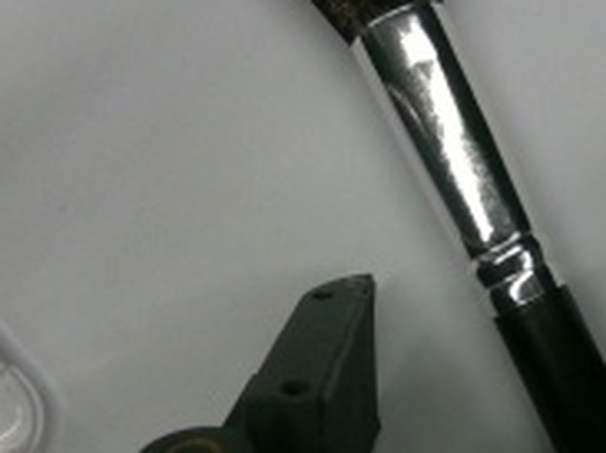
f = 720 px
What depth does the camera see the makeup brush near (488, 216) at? 0.093 metres.
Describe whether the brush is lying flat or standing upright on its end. The brush is lying flat on the pale surface.
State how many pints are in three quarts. There are six pints in three quarts.
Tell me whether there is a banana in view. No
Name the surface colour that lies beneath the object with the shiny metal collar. Light grey or white
